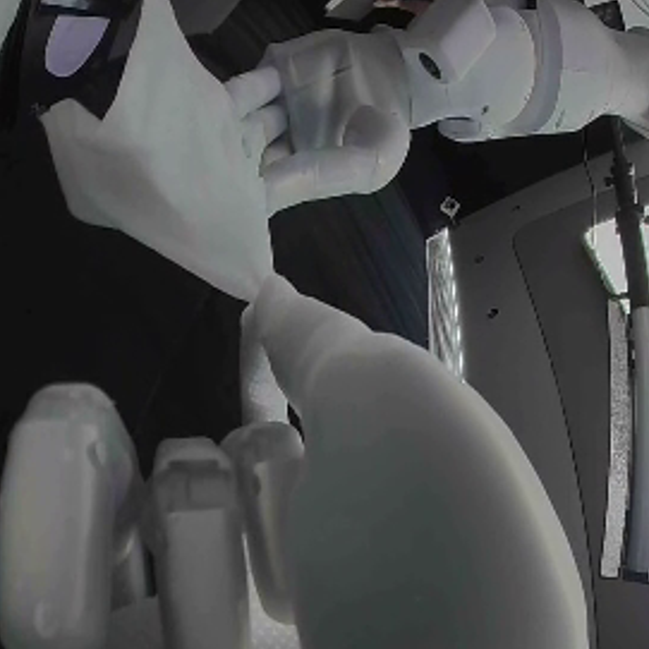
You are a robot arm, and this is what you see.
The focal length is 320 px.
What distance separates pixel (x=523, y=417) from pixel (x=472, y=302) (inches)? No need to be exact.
33 inches

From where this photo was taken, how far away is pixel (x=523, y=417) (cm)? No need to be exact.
135 centimetres

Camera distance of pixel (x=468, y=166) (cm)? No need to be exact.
254 centimetres

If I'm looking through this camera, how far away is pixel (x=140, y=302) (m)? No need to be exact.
0.56 metres

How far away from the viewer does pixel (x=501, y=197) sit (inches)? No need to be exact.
100 inches

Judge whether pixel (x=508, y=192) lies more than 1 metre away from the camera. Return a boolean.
true

